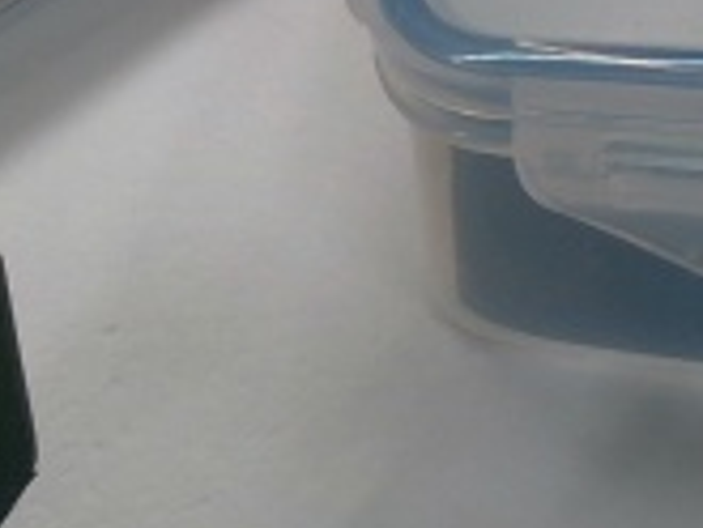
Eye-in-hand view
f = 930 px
Question: From this vantage point, how far off is point [138, 278] in meters? Return JSON.
Answer: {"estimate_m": 0.176}

Question: How far are point [198, 31] and point [219, 83] from each other in meters? Return JSON.
Answer: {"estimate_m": 0.018}

Question: For this image, determine the depth of point [585, 257]. Measure in meters. Return JSON.
Answer: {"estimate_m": 0.138}

Question: I'm trying to tell which is farther from the camera, point [654, 146] or point [538, 330]. Return JSON.
Answer: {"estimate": "point [538, 330]"}

Question: What's the depth to point [658, 134] in meters? Return JSON.
Answer: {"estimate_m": 0.110}

